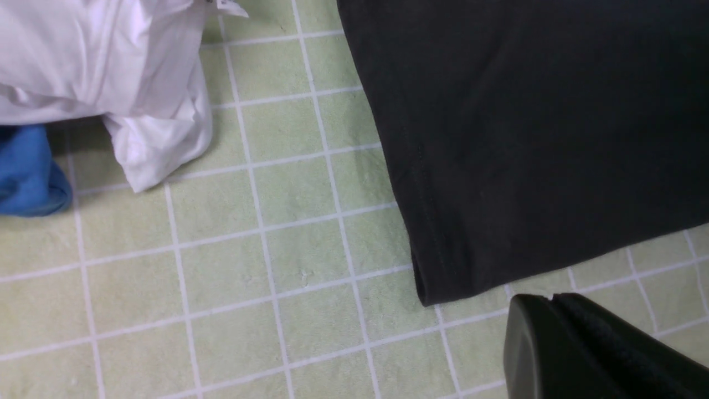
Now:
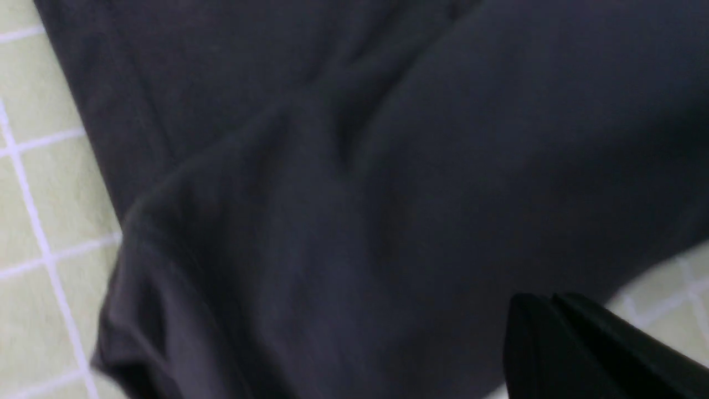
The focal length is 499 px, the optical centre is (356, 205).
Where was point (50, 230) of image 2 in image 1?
[331, 140]
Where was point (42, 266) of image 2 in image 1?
[326, 158]
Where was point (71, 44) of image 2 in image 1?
[353, 38]
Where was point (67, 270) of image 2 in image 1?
[339, 163]
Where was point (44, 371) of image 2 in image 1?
[323, 216]
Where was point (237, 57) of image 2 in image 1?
[440, 51]
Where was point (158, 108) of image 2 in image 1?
[397, 75]
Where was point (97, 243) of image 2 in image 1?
[355, 150]
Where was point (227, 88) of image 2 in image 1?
[434, 68]
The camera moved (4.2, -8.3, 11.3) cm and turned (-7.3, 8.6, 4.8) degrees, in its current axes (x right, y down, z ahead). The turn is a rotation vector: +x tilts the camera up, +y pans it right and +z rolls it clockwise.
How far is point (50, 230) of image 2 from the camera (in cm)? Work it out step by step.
Match in image 1: (331, 140)
Lens distortion: small
Corrected for the turn = (331, 140) rotated by (7.3, -8.6, -4.8) degrees = (245, 78)
Disparity in x = 245 - 50 = 195 px
Pixels from centre = 245 - 356 = -111 px
Depth = (focal length · move right - pixels from centre · move ahead) / disparity = (499 · 4.2 - (-111) · 11.3) / 195 = (2095.8 - (-1254.3)) / 195 = 3350.1 / 195 = 17.2 cm
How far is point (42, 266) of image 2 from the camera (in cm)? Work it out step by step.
Match in image 1: (326, 158)
Lens distortion: small
Corrected for the turn = (326, 158) rotated by (7.3, -8.6, -4.8) degrees = (241, 97)
Disparity in x = 241 - 42 = 199 px
Pixels from centre = 241 - 356 = -115 px
Depth = (focal length · move right - pixels from centre · move ahead) / disparity = (499 · 4.2 - (-115) · 11.3) / 199 = (2095.8 - (-1299.5)) / 199 = 3395.3 / 199 = 17.1 cm
